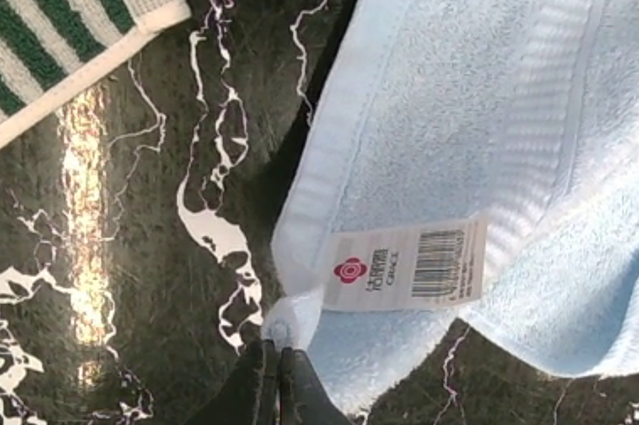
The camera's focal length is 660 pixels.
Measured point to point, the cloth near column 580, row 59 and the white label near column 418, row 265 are 85 millimetres apart.
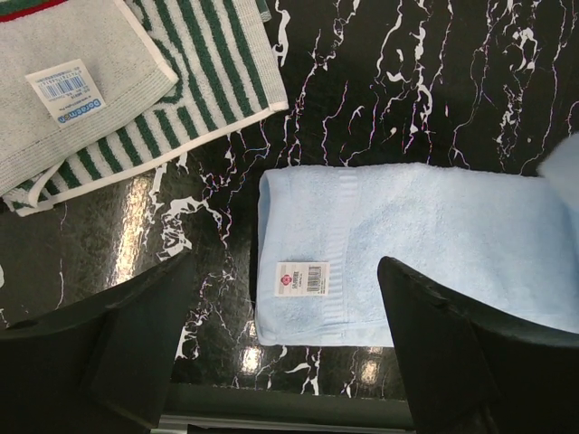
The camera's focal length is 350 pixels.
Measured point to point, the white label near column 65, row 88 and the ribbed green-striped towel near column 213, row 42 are 111 millimetres apart.
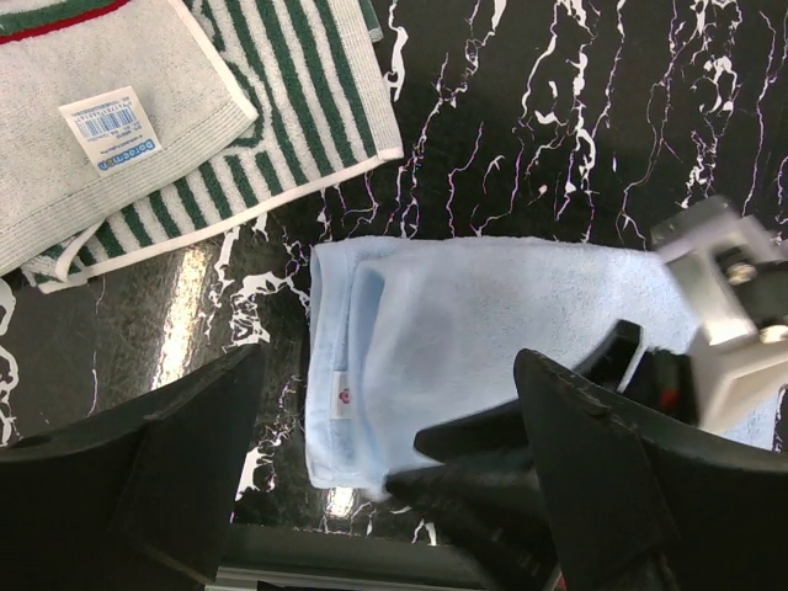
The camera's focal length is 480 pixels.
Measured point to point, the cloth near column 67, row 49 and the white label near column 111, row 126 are 44 millimetres apart.
